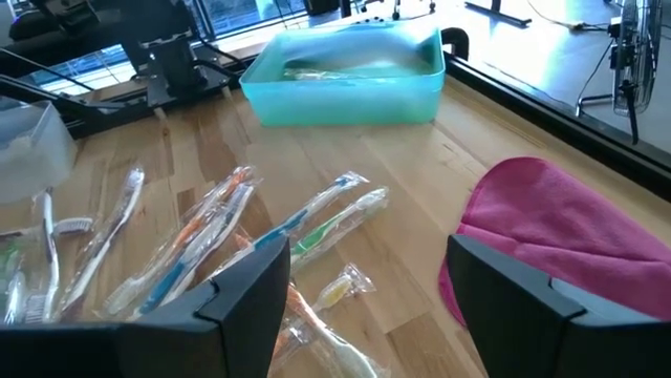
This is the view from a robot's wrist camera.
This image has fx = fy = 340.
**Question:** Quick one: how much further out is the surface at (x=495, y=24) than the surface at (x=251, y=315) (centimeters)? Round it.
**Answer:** 261 centimeters

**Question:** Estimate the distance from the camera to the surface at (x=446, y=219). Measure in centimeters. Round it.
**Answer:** 31 centimeters

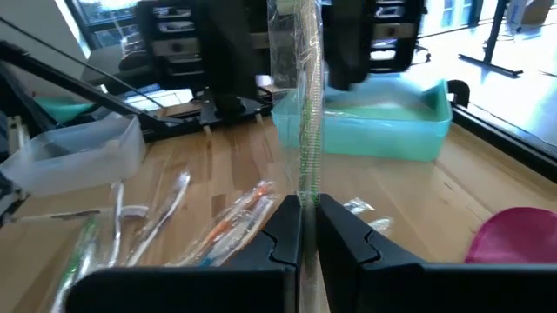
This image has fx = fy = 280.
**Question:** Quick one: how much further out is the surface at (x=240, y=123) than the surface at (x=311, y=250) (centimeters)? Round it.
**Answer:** 49 centimeters

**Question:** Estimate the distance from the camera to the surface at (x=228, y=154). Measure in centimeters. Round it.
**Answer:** 49 centimeters

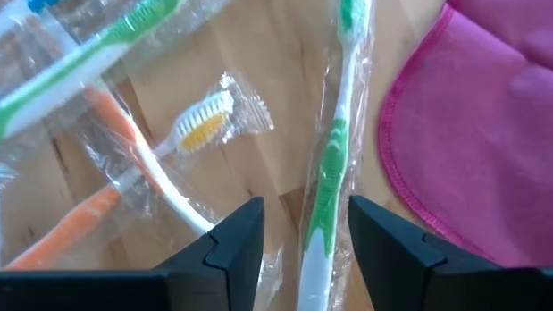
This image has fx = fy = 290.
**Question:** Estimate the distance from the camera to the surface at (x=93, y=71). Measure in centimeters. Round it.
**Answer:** 12 centimeters

